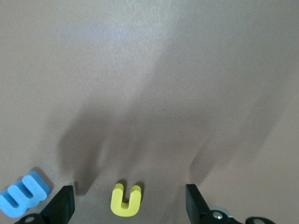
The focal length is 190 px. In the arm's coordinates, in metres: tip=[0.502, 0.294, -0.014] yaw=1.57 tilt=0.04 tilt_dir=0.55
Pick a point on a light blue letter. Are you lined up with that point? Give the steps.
Light blue letter: at (21, 193)
Going straight down, the gripper lands at: (130, 187)
Error right in the image ≈ -0.083 m
Error up in the image ≈ 0.006 m (measured in the arm's xy plane; from this camera angle, the point appears below the landing spot)
Image right, in the arm's axes = (cos(yaw), sin(yaw)) = (cos(1.57), sin(1.57)) = (0.001, 1.000)
Image up, in the arm's axes = (-sin(yaw), cos(yaw)) = (-1.000, 0.001)
Move = error right * image right + error up * image up = -0.083 * (0.001, 1.000) + 0.006 * (-1.000, 0.001) = (-0.006, -0.083) m
New position = tip + move = (0.502, 0.294) + (-0.006, -0.083) = (0.496, 0.211) m
Length of the move = sqrt((-0.006)^2 + (-0.083)^2) = 0.083 m
Lined up (within 0.02 m)? 0.083 >= 0.02, so no
